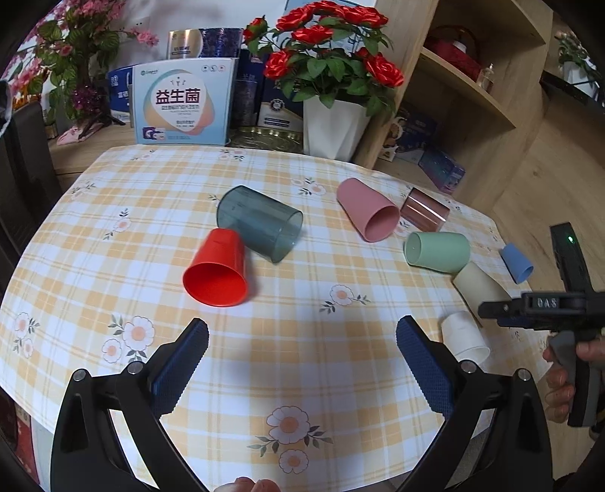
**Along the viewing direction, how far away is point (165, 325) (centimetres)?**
20.3 cm from the camera.

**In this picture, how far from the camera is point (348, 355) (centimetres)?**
I'd say 23.1 cm.

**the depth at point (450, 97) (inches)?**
Looks like 24.9 in.

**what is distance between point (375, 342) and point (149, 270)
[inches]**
Somewhere around 11.1 in.

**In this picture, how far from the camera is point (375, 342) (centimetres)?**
Estimated at 24.9 cm.

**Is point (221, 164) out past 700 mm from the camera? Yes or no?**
No.

